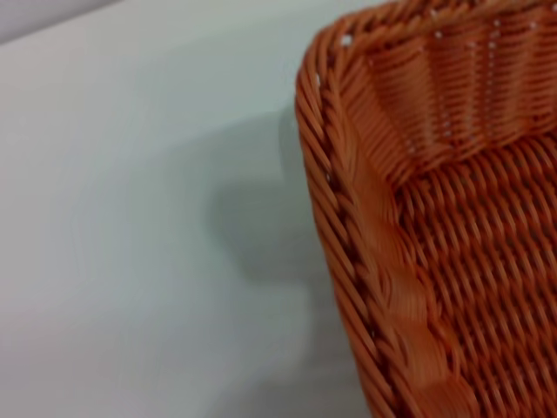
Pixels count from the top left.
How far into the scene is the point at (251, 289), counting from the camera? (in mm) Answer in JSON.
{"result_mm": 264}

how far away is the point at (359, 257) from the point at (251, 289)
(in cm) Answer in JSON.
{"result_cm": 10.8}

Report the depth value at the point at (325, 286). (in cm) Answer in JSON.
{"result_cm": 26.1}

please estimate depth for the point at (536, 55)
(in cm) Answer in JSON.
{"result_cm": 22.1}

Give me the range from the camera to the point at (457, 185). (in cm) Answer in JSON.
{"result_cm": 25.8}

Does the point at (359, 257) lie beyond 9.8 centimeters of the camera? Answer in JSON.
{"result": true}

